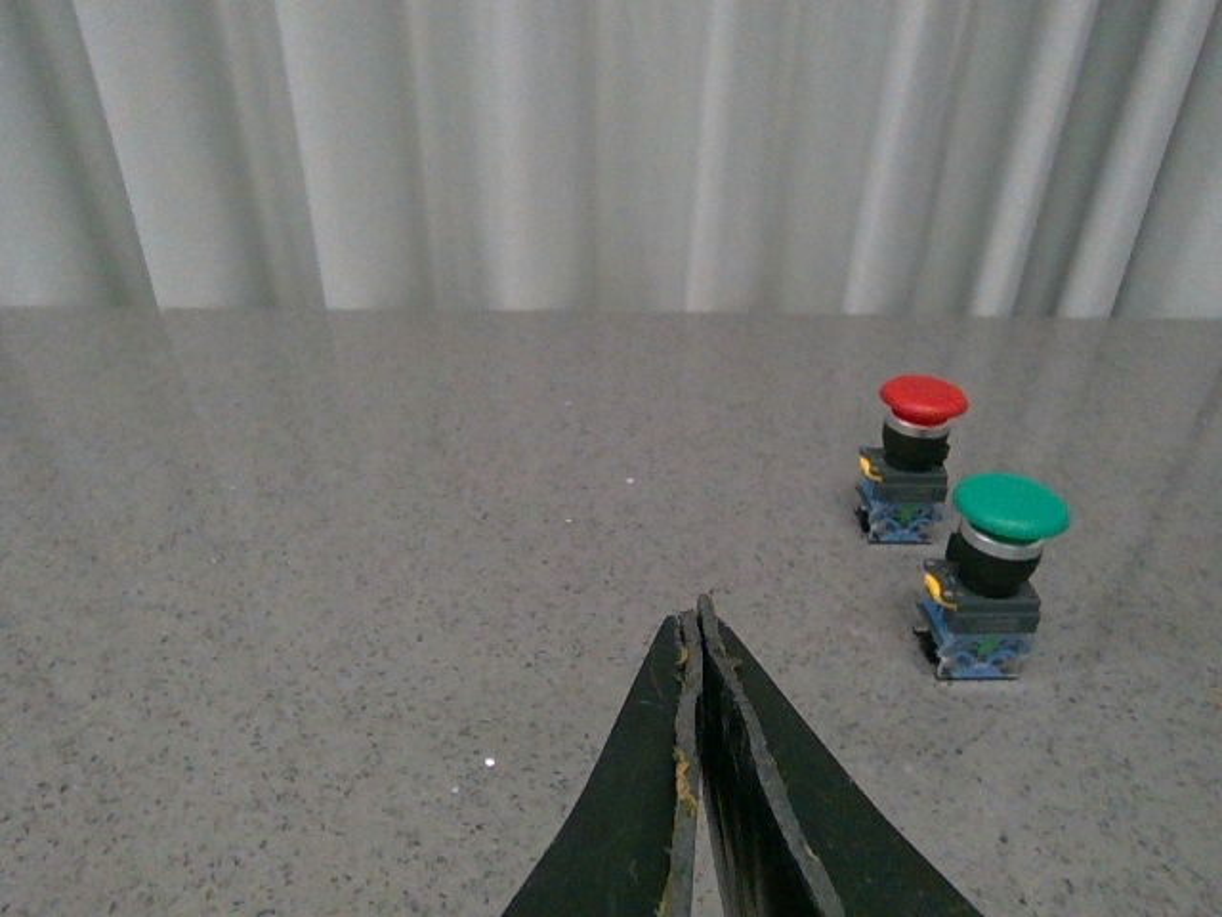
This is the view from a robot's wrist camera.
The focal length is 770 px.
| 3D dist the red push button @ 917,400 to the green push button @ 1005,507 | 8.4 cm |
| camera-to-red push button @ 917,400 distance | 33.8 cm |
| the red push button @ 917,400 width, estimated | 3.7 cm |
